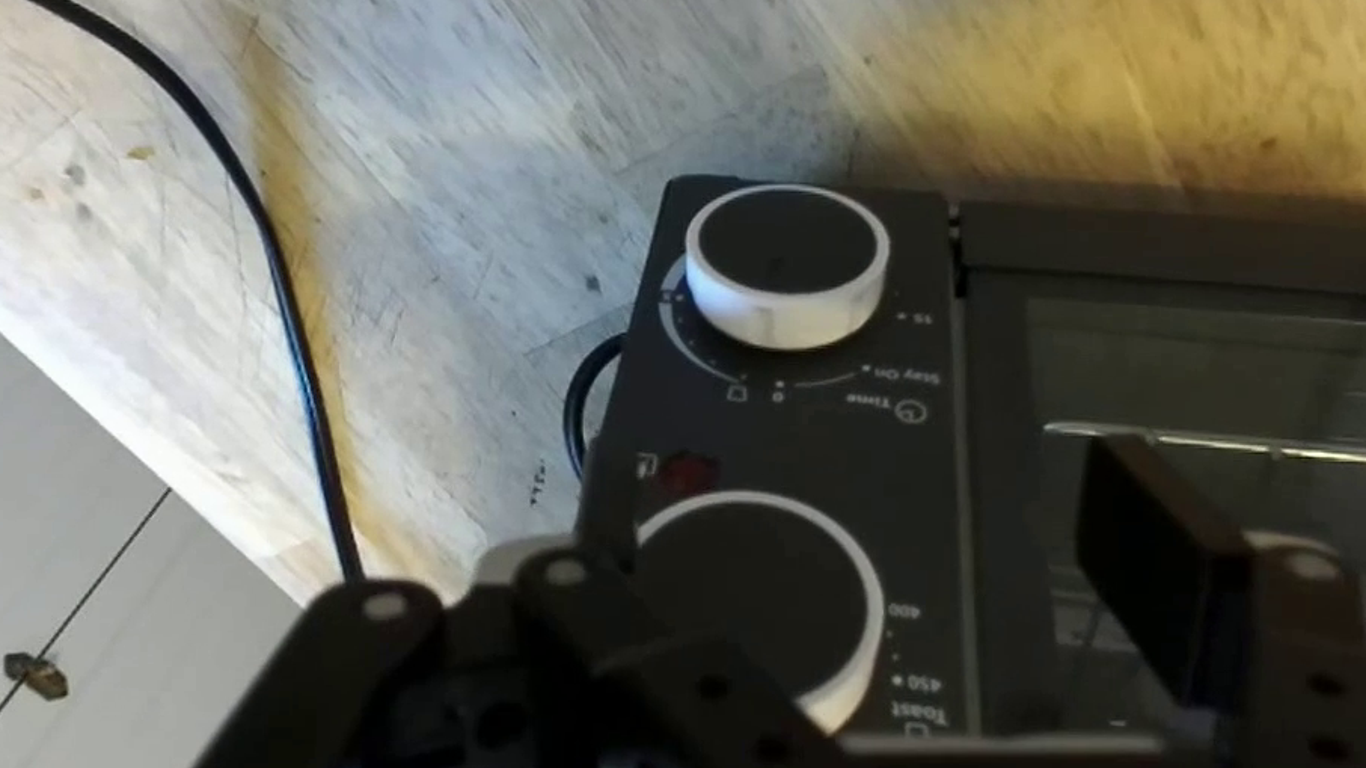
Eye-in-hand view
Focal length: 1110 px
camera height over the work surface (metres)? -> 0.272 metres
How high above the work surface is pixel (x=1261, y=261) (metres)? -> 0.049 metres
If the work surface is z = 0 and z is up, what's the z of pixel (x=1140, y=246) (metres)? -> 0.047 metres
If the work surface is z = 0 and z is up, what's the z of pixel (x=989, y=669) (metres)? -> 0.148 metres
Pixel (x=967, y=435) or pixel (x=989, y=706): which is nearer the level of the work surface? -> pixel (x=967, y=435)
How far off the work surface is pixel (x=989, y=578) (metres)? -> 0.131 metres
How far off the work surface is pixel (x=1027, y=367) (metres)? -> 0.080 metres
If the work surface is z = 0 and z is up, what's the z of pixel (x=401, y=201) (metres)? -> 0.000 metres
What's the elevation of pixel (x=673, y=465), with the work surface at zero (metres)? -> 0.121 metres
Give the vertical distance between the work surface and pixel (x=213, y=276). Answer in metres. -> 0.000 metres
